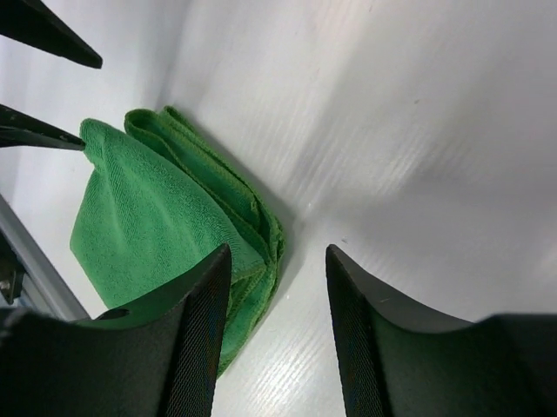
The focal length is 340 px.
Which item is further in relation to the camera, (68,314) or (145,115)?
(68,314)

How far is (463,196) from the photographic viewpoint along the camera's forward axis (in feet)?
0.498

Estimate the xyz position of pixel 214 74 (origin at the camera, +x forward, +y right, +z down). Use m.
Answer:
(0.224, -0.044, -0.084)

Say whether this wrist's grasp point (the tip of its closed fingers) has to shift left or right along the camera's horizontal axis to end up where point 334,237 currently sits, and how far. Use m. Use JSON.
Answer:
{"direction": "right", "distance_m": 0.030}

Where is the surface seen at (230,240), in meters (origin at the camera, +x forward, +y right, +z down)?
(0.179, -0.027, 0.018)

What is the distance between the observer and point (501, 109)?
0.140 m

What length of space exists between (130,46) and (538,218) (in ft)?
0.940

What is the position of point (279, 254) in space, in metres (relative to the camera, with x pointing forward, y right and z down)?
(0.200, -0.001, 0.029)

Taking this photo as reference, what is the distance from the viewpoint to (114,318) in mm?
72

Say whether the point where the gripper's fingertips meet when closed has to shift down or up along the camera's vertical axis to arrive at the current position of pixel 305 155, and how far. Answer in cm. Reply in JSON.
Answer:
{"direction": "up", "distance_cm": 4.5}

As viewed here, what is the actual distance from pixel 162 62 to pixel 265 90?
0.317 feet

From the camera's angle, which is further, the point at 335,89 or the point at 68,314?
the point at 68,314

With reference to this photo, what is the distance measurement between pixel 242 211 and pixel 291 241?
3.4cm

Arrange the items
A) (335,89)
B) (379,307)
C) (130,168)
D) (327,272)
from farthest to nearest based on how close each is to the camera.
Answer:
(130,168)
(335,89)
(327,272)
(379,307)

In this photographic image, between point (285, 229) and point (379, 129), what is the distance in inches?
3.10

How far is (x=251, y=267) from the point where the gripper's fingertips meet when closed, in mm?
39

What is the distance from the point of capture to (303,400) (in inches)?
8.47

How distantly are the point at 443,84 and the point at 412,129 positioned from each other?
0.074 feet

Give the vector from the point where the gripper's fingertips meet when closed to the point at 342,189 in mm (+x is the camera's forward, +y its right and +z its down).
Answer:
(34, 33, -25)

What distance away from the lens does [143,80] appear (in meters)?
0.264

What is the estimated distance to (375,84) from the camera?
0.168 meters

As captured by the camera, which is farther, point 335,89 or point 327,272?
point 335,89

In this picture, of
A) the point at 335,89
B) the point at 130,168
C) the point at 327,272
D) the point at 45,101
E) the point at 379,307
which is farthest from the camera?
the point at 45,101

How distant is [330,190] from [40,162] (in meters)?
0.349

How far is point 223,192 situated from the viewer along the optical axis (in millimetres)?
210

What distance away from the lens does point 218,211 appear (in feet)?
0.623

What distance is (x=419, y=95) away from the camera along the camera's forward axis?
15.7 centimetres
